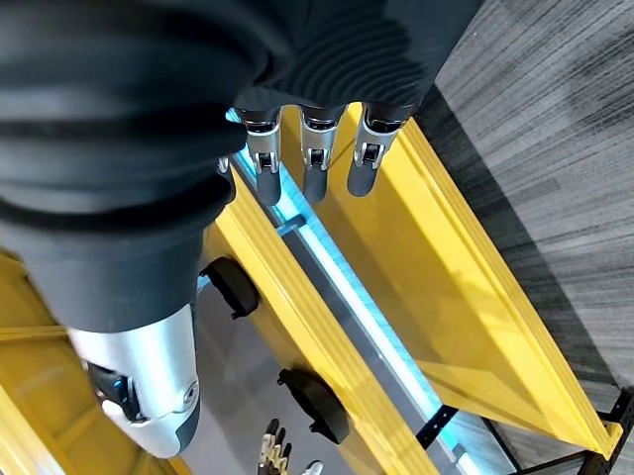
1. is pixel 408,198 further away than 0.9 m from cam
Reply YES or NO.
NO
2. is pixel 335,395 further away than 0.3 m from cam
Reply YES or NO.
YES
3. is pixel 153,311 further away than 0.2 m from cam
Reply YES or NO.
NO
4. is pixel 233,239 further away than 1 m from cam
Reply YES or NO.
NO
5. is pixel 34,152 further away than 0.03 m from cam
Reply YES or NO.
YES
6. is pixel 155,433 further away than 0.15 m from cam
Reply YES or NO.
NO
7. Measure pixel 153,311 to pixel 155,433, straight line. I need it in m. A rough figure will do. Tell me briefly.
Looks like 0.04 m.
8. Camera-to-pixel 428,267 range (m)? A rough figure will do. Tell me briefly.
Looks like 0.69 m.
